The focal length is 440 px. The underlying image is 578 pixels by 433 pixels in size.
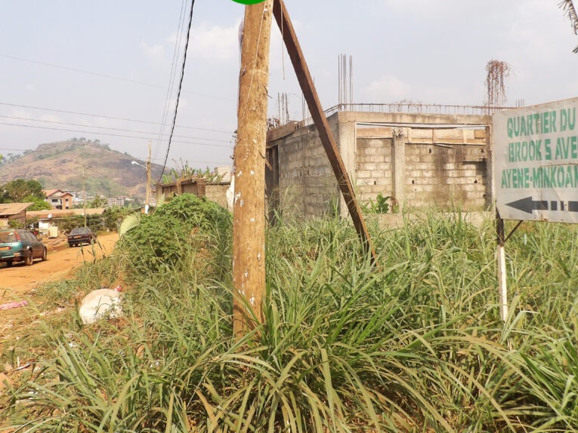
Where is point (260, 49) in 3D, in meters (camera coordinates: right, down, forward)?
(-0.22, -1.29, 3.31)

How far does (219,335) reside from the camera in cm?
298

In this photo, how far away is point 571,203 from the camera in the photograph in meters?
2.90

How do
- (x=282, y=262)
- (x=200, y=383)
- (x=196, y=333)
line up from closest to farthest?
1. (x=200, y=383)
2. (x=196, y=333)
3. (x=282, y=262)

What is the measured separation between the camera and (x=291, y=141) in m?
10.9

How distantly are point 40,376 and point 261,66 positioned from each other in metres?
2.81

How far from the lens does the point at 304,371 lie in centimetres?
246

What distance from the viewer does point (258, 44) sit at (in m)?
3.29

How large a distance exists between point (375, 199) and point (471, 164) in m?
2.85

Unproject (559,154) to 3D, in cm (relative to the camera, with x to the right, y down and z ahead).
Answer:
(177, -41, 298)

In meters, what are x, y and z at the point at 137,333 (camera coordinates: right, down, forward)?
(-1.08, 0.83, 3.07)

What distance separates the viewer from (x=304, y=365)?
258 cm

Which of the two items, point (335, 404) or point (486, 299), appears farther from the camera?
point (486, 299)

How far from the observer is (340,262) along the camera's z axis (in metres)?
4.24

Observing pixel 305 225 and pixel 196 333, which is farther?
pixel 305 225

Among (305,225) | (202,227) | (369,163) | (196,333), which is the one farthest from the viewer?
(369,163)

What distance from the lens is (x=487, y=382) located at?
2617 mm

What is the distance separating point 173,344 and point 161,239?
10.4ft

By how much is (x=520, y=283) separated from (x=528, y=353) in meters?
1.03

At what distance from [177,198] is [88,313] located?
2569 mm

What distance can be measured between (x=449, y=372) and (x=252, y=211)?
1639 mm

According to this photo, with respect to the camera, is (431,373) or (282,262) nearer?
(431,373)

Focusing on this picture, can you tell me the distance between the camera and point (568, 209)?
2.92 metres
